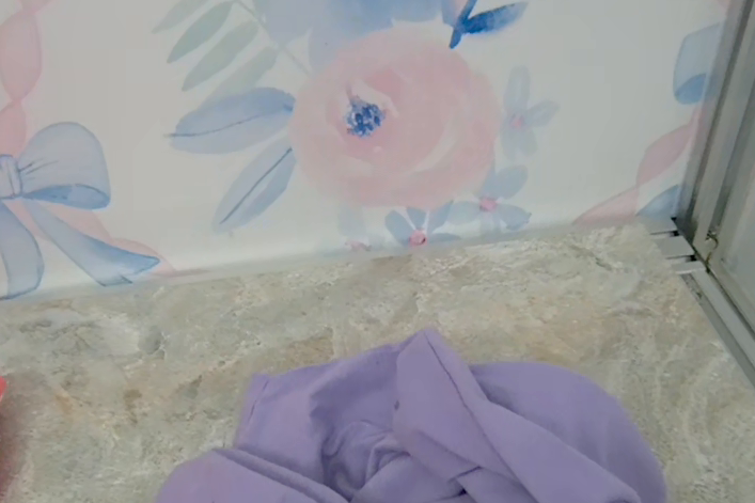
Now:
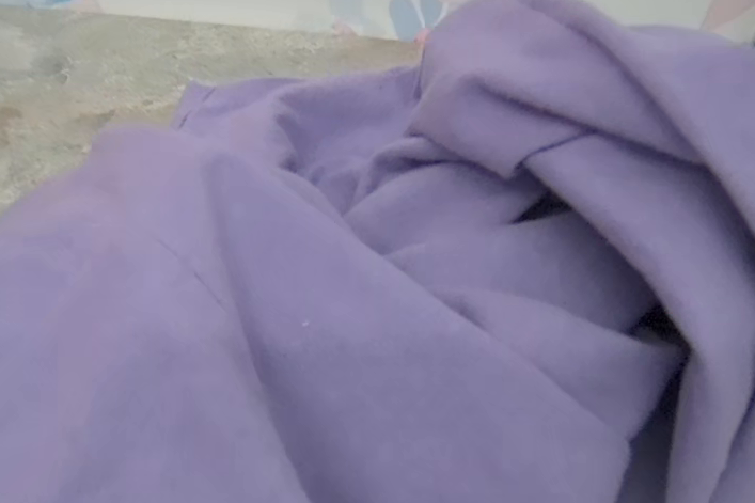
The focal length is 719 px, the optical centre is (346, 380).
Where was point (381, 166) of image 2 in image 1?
[379, 453]
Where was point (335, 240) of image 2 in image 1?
out of view
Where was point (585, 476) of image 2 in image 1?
out of view
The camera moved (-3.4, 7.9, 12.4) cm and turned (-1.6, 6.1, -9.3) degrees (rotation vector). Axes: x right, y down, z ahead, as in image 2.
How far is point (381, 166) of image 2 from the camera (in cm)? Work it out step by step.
In image 1: (379, 453)
Lens distortion: small, but non-square pixels can throw off triangulation
Depth by eye ≈ 20.5 cm
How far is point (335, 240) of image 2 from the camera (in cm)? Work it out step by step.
In image 1: out of view, so can't triangulate
Depth by eye ≈ 15.7 cm
